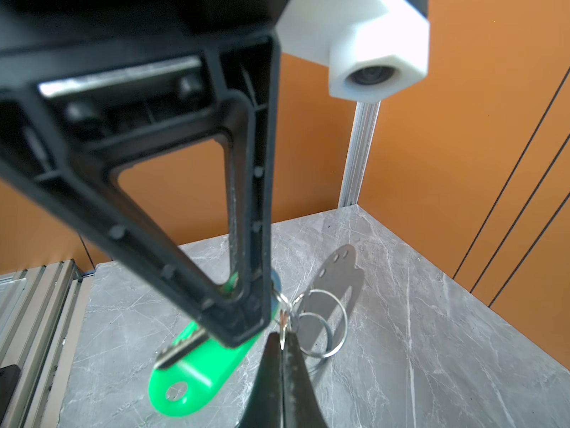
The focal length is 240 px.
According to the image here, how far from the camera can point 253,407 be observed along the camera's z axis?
0.06 metres

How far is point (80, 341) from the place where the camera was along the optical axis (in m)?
0.38

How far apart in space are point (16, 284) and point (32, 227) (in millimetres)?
106

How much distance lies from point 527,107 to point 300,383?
1.726 feet

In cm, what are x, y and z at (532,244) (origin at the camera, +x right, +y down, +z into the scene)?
(41.1, 4.6, 40.6)

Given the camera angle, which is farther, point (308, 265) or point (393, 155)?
point (393, 155)

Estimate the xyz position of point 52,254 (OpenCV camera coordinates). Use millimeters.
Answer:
(-482, 79, 492)

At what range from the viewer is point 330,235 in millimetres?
636

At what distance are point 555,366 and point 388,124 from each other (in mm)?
522

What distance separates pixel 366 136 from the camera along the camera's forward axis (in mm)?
669

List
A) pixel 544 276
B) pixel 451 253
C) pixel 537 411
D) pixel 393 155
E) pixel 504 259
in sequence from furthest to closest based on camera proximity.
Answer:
pixel 393 155 > pixel 451 253 > pixel 504 259 > pixel 544 276 > pixel 537 411

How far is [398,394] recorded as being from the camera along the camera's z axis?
35.1cm

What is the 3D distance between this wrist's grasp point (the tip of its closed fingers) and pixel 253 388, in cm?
2.8

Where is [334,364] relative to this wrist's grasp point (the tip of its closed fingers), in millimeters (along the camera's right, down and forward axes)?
(79, 168, 282)

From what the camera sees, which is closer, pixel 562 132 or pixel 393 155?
pixel 562 132

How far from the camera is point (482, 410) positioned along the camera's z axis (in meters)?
0.34

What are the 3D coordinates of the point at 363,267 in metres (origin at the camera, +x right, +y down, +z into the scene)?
(0.179, 0.112, 0.550)

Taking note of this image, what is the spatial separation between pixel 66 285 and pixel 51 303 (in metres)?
0.05

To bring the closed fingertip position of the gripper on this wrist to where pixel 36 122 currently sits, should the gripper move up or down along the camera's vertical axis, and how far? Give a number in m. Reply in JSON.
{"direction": "up", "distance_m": 0.062}

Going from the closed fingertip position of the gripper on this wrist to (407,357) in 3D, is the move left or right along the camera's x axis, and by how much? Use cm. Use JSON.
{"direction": "right", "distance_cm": 19.8}

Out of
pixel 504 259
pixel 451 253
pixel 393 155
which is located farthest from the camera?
pixel 393 155

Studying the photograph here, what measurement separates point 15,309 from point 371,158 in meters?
0.82

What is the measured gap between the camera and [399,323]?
44.1cm

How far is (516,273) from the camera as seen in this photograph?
43.3cm

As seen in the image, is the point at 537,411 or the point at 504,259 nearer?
the point at 537,411

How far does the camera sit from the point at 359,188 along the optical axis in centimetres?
75.1

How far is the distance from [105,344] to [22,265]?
28.3cm
